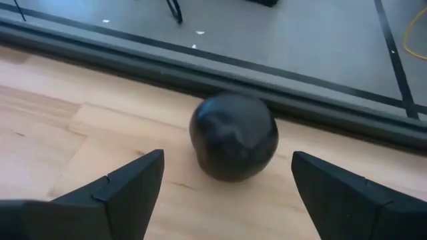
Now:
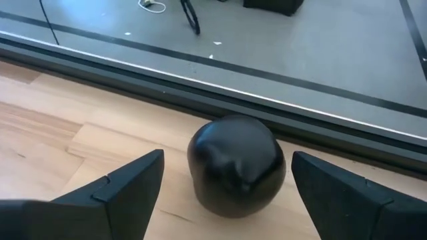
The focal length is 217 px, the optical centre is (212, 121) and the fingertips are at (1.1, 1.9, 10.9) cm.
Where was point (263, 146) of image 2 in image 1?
[260, 117]
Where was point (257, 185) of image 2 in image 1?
[255, 151]
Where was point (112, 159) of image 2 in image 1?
[114, 137]
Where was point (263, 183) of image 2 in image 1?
[260, 150]
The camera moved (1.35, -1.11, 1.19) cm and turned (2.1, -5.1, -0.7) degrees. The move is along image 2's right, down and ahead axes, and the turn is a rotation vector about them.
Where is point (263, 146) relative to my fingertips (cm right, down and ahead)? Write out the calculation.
Same point in image 1: (260, 117)
Lens distortion: small
With the camera's turn undone = (260, 117) rotated by (-2.1, 5.1, 0.7) degrees = (281, 126)
Disparity in y = 126 - 146 = -20 px
Pixels from centre = 126 - 121 = 5 px
Depth = (focal length * move down - pixels from centre * move ahead) / disparity = (217 * (-1.11) - 5 * 1.19) / (-20) = (-240.87 - 5.95) / (-20) = -246.82 / (-20) = 12.3 cm
Right of the camera = (x - centre x) * depth / focal length = (263 - 212) * 12.3 / 217 = 2.9 cm
Down from the camera = (y - centre y) * depth / focal length = (146 - 121) * 12.3 / 217 = 1.4 cm
Offset = (right, down, depth) - fingertips = (2.9, 1.4, 12.3) - (1.1, 1.9, 10.9) = (1.8, -0.5, 1.4) cm
If I closed now, would that point be between the fingertips? maybe
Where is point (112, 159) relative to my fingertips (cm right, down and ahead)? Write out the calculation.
Same point in image 1: (114, 137)
Lens distortion: small
With the camera's turn undone = (114, 137) rotated by (-2.1, 5.1, 0.7) degrees = (136, 143)
Disparity in x = 136 - 112 = 24 px
Pixels from centre = 136 - 212 = -76 px
Depth = (focal length * move right - pixels from centre * move ahead) / disparity = (217 * 1.35 - (-76) * 1.19) / 24 = (292.95 - (-90.44)) / 24 = 383.39 / 24 = 16.0 cm
Right of the camera = (x - centre x) * depth / focal length = (112 - 212) * 16.0 / 217 = -7.4 cm
Down from the camera = (y - centre y) * depth / focal length = (159 - 121) * 16.0 / 217 = 2.8 cm
Offset = (right, down, depth) - fingertips = (-7.4, 2.8, 16.0) - (1.1, 1.9, 10.9) = (-8.5, 0.9, 5.1) cm
If I closed now, would that point be between the fingertips? no
